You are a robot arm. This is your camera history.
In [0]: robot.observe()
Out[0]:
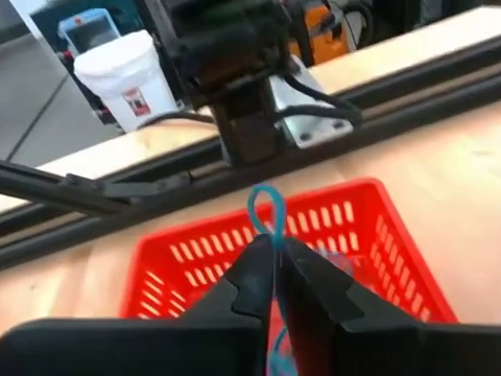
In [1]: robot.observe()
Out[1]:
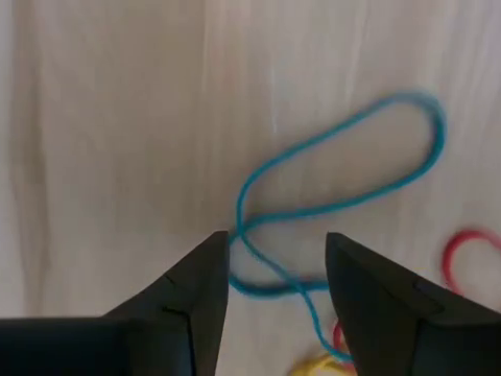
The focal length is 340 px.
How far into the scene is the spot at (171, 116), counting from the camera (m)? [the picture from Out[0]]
0.446m
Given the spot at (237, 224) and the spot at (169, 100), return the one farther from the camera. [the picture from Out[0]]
The spot at (169, 100)
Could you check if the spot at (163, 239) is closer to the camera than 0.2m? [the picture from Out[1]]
Yep
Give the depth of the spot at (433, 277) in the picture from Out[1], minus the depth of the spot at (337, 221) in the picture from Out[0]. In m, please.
-0.084m
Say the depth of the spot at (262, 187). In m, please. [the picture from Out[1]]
0.111m
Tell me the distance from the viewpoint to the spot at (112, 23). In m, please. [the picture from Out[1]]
0.094m
